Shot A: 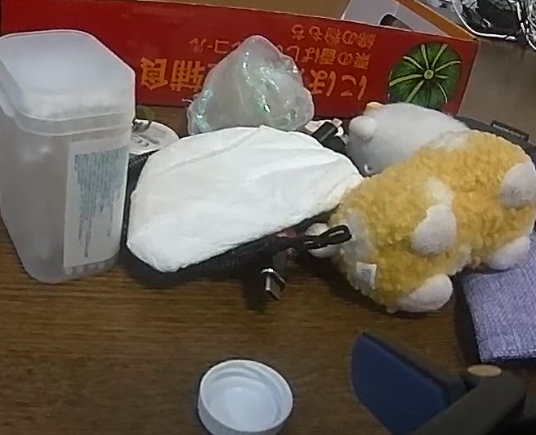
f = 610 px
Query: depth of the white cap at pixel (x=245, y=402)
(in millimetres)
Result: 188 millimeters.
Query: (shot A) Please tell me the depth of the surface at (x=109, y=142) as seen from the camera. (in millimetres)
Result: 203 millimeters.
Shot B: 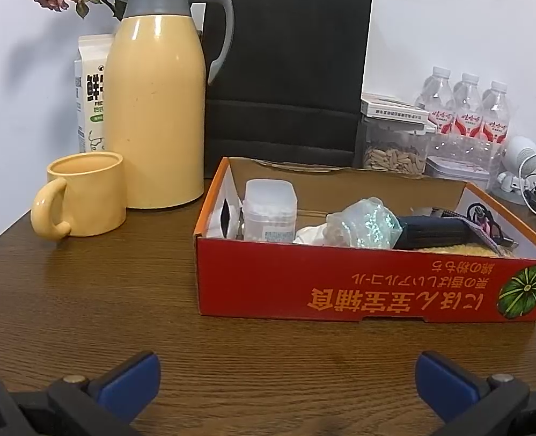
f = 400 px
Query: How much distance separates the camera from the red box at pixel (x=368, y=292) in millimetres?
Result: 299 millimeters.
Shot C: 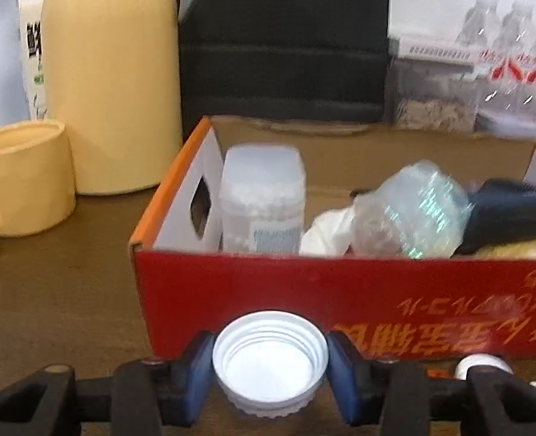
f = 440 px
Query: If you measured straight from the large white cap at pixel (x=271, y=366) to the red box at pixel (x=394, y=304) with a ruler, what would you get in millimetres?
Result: 78 millimeters.
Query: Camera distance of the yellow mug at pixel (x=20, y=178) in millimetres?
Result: 312 millimeters.
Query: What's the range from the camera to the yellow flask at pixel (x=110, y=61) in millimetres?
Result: 354 millimeters.
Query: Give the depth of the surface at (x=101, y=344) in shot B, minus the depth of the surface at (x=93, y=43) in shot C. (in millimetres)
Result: -73 millimeters.
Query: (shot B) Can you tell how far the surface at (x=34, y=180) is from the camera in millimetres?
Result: 764 millimeters.
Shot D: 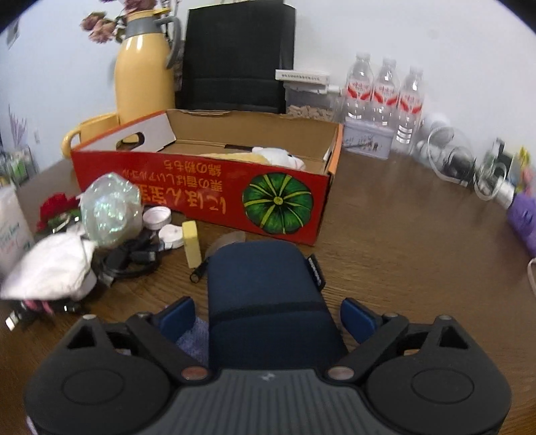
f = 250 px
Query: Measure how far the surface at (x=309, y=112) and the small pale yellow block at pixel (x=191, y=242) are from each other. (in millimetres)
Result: 400 millimeters.
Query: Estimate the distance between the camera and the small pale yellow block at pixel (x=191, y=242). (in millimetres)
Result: 176 millimeters.
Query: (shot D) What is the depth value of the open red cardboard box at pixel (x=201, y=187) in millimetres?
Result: 211 millimeters.
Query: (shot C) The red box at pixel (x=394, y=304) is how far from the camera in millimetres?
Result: 188 millimeters.
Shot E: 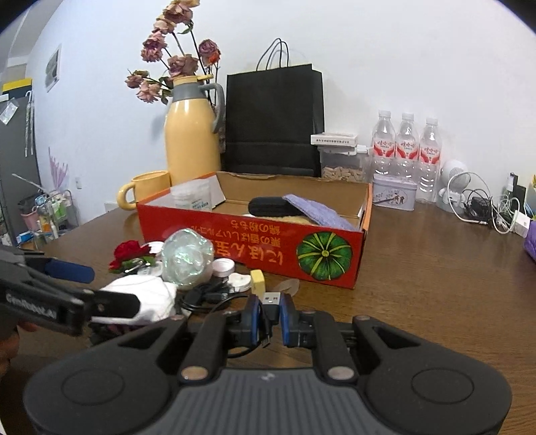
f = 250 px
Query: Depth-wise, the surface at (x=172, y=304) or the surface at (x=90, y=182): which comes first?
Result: The surface at (x=172, y=304).
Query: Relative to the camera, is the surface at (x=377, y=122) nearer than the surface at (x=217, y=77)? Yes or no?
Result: Yes.
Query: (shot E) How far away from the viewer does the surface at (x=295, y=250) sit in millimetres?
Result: 264 millimeters.
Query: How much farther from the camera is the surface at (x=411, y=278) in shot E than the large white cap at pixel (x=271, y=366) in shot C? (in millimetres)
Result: 138 millimeters.
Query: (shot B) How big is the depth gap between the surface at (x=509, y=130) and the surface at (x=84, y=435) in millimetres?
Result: 639 millimeters.
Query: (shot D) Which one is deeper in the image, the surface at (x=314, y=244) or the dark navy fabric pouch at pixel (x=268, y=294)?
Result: The surface at (x=314, y=244).
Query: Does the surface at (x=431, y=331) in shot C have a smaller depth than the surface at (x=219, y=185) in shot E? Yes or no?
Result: Yes.
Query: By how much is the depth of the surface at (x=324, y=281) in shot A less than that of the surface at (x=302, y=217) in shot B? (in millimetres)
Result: 247 millimeters.
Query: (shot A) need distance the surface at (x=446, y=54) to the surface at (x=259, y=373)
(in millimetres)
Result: 293 millimeters.
